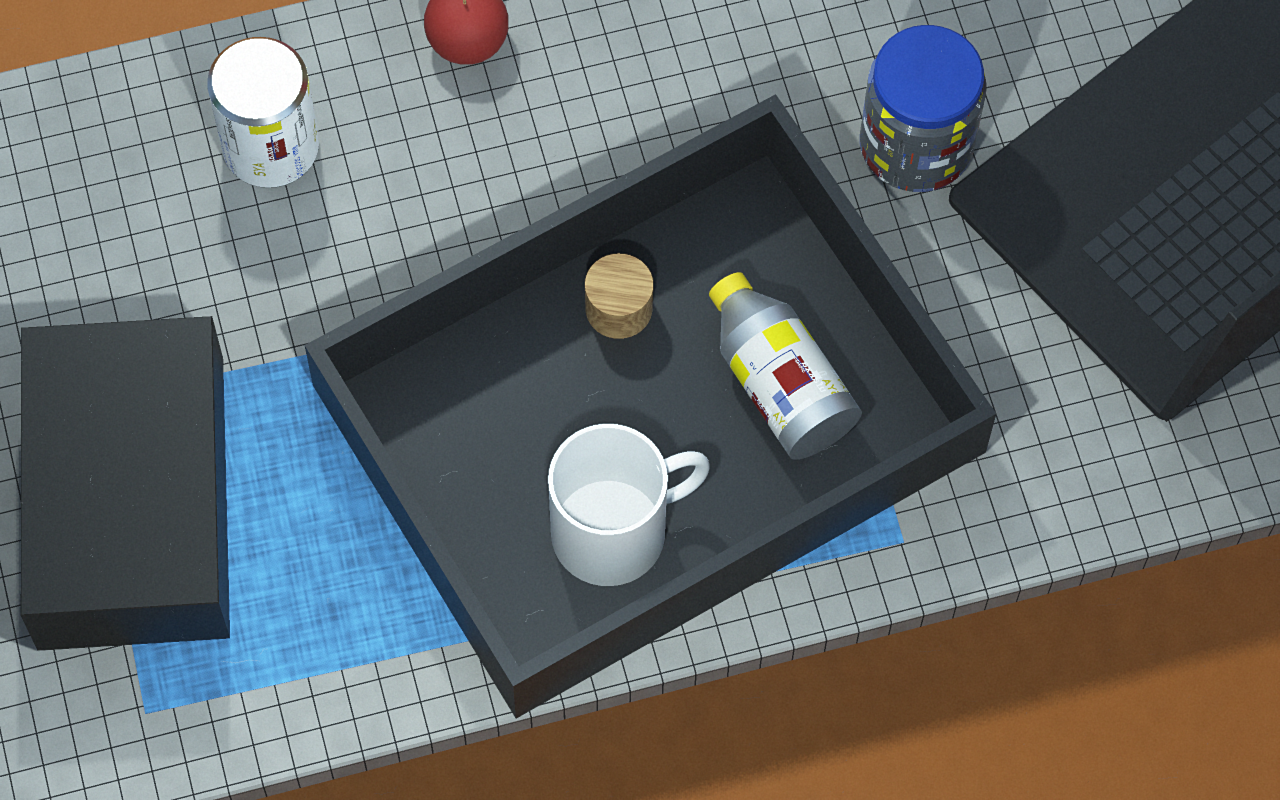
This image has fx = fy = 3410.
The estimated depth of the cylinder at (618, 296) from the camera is 2.5 metres.
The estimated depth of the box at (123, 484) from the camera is 2.4 metres.
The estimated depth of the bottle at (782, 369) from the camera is 2.5 metres.
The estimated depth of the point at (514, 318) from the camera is 2.5 metres.
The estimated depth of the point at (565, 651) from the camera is 2.4 metres.
